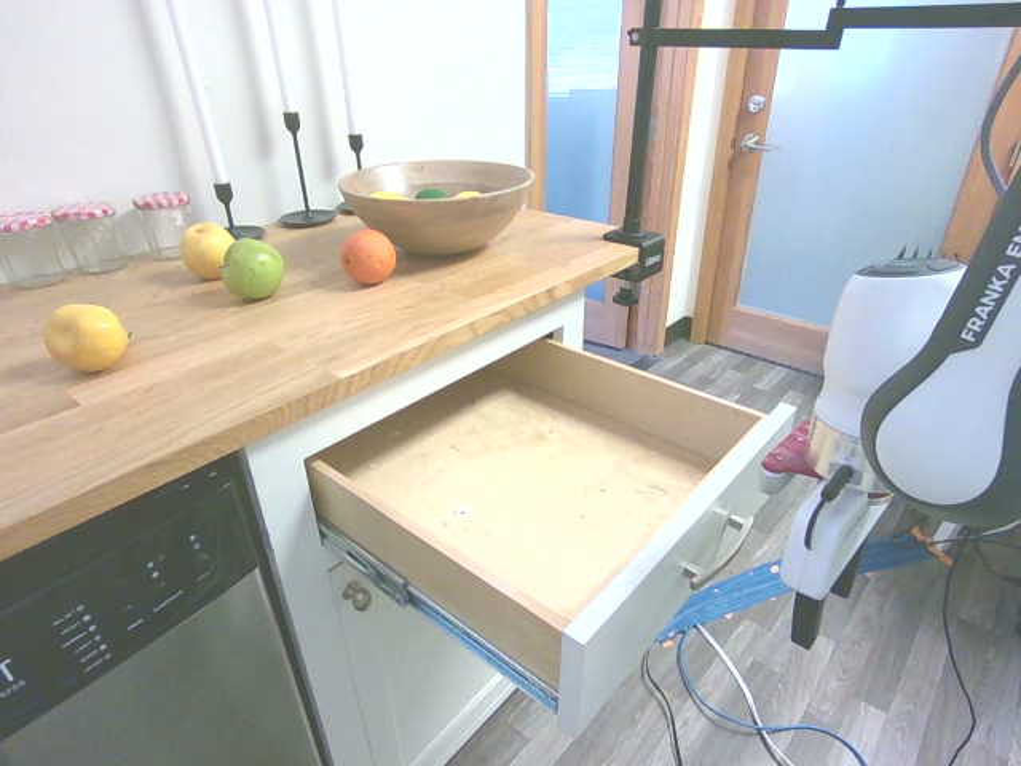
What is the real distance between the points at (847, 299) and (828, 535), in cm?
17.8
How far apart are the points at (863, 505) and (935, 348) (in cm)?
13.5
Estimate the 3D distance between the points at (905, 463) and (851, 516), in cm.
11.4
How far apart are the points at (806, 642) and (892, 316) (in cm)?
30.6
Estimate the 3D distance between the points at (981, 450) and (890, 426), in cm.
5.0
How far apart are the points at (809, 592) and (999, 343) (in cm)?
24.1
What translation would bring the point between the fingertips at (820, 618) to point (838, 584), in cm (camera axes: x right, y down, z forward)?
2.8, -2.6, 2.0
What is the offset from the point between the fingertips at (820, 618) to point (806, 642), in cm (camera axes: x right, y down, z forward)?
-3.1, 0.8, -3.7
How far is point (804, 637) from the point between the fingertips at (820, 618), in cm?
5.1
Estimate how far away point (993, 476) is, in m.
0.342
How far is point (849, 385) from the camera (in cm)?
47.5
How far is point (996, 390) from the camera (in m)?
0.338
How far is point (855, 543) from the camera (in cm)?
51.9
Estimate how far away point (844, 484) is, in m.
0.485
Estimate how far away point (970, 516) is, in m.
0.362
